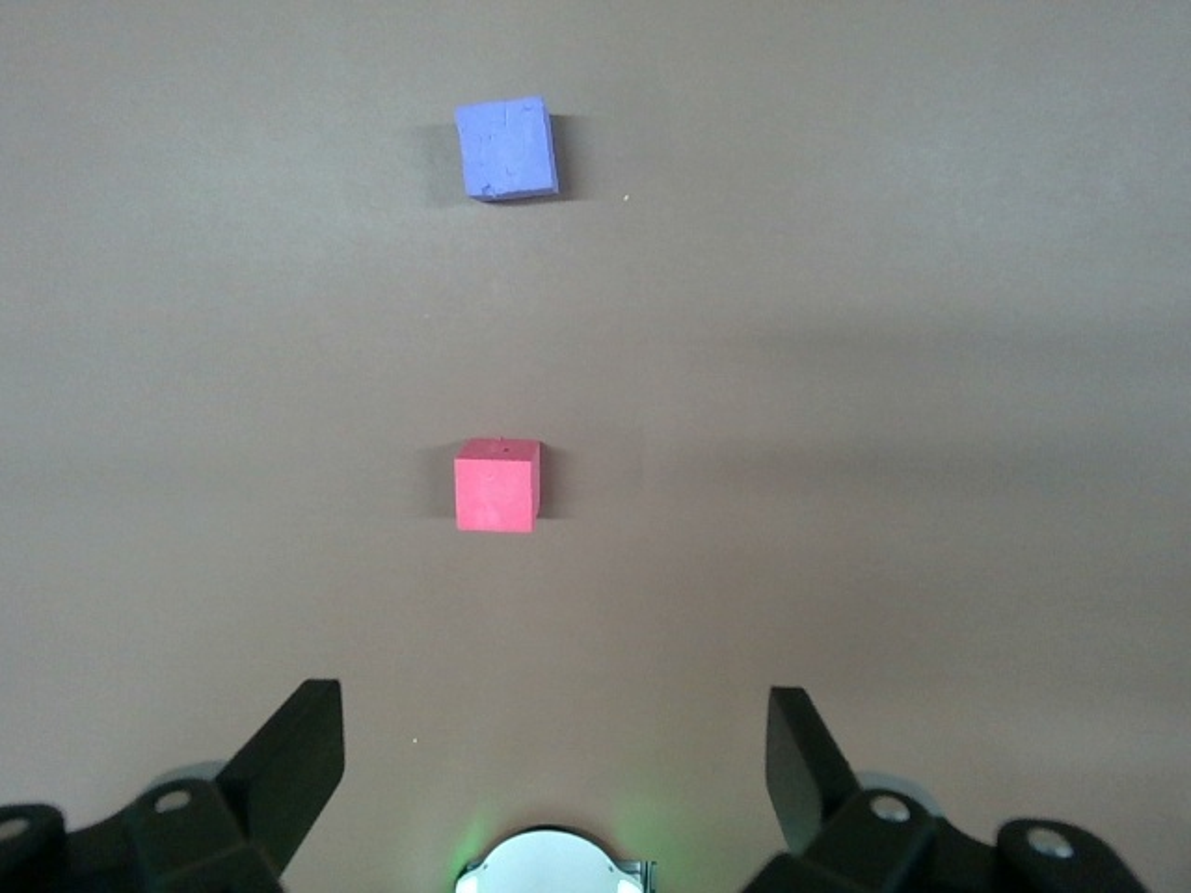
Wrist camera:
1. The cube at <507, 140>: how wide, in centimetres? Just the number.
6
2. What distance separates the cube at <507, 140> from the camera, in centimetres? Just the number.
49
